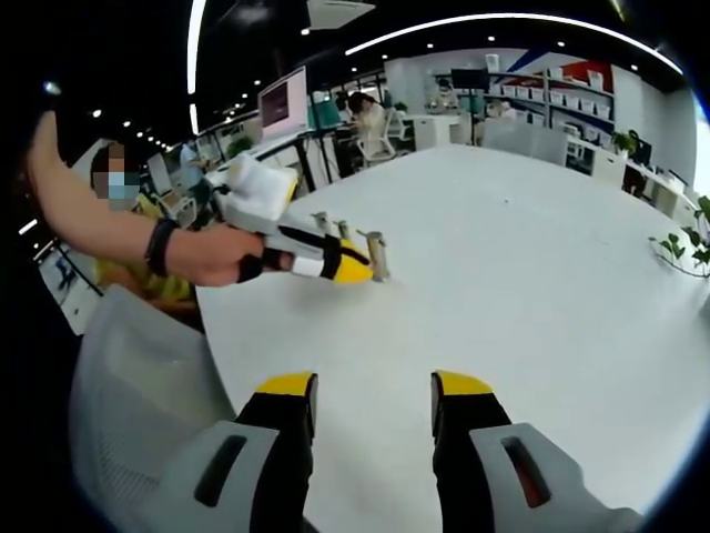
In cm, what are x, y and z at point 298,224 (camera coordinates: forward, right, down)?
(28.6, -8.6, -5.9)

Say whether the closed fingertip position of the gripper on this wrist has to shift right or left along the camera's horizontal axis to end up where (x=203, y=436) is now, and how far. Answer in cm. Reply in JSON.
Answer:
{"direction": "left", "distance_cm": 5.5}

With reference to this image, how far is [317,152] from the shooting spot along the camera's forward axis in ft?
6.424

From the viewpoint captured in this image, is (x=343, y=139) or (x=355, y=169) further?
(x=343, y=139)

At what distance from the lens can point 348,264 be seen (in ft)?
0.870

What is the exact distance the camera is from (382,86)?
3.982 meters

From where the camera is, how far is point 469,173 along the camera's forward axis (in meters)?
0.605

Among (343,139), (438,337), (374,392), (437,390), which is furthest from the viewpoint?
(343,139)

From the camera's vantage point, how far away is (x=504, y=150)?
2.828ft

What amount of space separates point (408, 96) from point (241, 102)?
3.642 metres

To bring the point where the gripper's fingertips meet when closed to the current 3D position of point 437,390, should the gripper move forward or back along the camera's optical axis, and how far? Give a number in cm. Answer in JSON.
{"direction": "back", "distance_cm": 3.7}

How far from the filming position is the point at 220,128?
11.865 ft

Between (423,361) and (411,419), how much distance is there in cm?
5.9

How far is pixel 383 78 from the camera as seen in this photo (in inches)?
152.54

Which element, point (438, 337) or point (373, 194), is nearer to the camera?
point (438, 337)

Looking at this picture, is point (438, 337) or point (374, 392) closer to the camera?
point (374, 392)

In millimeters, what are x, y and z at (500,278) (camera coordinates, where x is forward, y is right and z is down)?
(272, 175, 9)

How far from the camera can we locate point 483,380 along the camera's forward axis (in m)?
0.179

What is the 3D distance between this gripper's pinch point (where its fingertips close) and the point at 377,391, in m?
0.082

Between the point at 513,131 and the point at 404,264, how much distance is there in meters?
1.001

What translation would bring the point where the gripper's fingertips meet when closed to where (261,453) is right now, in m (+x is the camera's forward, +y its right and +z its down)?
(-0.079, -0.034, -0.010)

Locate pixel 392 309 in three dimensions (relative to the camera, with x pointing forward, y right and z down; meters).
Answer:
(0.267, 0.029, 0.044)

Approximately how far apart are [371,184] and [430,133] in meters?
3.030

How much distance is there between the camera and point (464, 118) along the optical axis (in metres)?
3.113

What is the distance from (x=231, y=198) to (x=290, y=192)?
6.3cm

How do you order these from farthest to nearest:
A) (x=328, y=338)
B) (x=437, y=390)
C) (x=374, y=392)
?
1. (x=328, y=338)
2. (x=374, y=392)
3. (x=437, y=390)

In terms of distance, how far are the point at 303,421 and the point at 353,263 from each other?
0.209 metres
